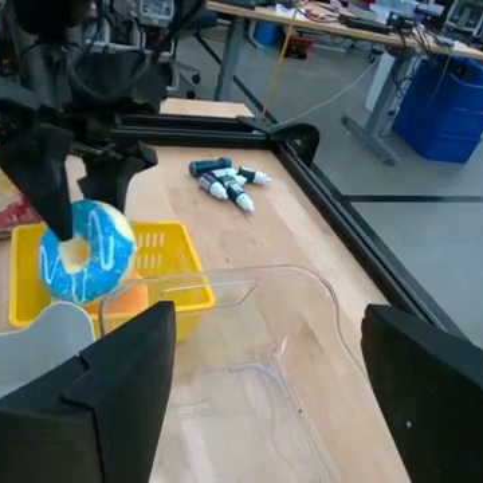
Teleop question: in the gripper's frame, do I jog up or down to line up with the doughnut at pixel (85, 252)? It's down in the gripper's frame.
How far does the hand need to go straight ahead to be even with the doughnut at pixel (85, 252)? Around 20.9 centimeters to go.
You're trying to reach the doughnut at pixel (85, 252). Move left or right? My answer: left.
